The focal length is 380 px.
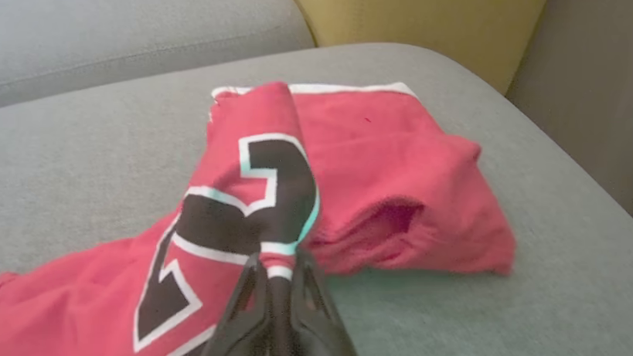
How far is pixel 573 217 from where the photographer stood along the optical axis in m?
0.258

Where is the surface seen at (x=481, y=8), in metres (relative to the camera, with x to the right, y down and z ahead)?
(0.209, -0.215, 0.541)

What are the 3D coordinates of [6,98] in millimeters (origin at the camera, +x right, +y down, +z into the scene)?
(-393, -104, 456)

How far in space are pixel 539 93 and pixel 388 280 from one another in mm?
556

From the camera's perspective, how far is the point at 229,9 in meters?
0.546

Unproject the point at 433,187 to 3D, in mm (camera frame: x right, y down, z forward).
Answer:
(53, 5, 182)

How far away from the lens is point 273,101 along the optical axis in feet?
0.380

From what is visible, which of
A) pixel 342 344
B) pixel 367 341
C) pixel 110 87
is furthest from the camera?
pixel 110 87

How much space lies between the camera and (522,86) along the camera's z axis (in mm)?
663

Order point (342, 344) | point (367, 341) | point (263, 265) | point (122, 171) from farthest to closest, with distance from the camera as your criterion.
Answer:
1. point (122, 171)
2. point (367, 341)
3. point (263, 265)
4. point (342, 344)

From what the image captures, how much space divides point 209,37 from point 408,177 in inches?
16.56

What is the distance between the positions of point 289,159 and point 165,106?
0.860ft

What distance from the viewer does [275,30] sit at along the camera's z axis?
0.552m

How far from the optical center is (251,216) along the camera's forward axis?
9.3 cm

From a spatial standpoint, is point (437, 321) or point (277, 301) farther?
point (437, 321)

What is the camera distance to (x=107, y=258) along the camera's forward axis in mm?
171

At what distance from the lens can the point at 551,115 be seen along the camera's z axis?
0.629m

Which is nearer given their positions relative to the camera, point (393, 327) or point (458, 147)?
point (393, 327)

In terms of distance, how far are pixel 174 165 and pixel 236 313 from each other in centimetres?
20.8

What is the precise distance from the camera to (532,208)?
0.260 metres

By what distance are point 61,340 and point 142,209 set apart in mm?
100

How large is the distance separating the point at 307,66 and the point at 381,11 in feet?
0.568

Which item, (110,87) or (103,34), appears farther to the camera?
(103,34)
